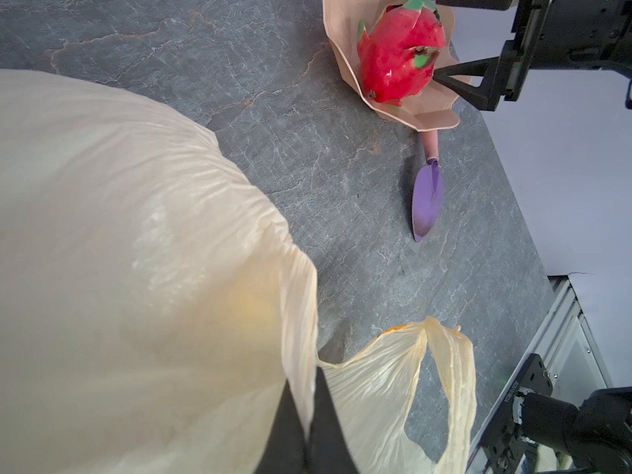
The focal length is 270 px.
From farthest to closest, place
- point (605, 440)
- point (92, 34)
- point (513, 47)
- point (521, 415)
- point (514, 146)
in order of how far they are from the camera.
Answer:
point (514, 146)
point (521, 415)
point (605, 440)
point (513, 47)
point (92, 34)

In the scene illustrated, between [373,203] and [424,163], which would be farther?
[424,163]

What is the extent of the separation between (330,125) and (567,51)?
23.0 centimetres

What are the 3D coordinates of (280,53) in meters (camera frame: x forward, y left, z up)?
(0.321, 0.044, 0.210)

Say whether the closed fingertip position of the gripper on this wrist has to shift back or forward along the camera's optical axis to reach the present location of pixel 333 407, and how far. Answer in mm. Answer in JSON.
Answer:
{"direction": "back", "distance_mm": 20}

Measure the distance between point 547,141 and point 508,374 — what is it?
0.389 meters

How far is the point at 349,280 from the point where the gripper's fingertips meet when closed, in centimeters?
23.2

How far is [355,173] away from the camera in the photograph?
1.153ft

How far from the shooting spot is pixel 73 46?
0.705ft

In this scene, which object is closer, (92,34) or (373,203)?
(92,34)

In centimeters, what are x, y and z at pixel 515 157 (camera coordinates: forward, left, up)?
(54.2, -38.7, 14.5)

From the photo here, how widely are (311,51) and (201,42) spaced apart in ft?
0.459

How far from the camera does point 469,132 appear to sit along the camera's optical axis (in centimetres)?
50.7

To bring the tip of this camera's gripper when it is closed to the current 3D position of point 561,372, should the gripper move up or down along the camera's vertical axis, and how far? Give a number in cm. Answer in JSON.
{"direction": "down", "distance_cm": 18.7}

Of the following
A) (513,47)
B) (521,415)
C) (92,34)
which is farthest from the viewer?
(521,415)

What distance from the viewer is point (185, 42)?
0.869 feet

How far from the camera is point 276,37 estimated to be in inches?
12.64

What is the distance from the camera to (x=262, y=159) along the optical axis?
0.946 feet

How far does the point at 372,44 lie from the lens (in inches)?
12.70

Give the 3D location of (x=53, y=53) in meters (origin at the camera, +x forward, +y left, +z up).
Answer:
(0.207, 0.220, 0.144)

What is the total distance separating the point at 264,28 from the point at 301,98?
0.088m

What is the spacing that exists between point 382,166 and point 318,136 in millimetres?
104

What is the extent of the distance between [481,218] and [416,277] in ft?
0.643

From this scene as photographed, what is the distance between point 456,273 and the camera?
1.387 feet

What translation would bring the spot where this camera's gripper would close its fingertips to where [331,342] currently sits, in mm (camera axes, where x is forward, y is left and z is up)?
(204, -24, -59)

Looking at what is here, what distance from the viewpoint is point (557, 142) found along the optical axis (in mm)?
500

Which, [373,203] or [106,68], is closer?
[106,68]
